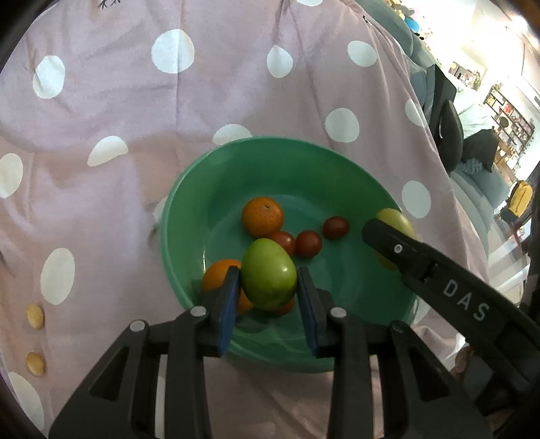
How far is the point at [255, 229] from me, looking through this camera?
19.6 cm
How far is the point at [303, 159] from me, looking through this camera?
21.7 cm
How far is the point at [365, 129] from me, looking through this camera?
32.2 cm
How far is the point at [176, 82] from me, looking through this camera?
23.0 cm
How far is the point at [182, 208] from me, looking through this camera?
14.4 cm
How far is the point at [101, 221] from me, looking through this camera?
17.9 cm
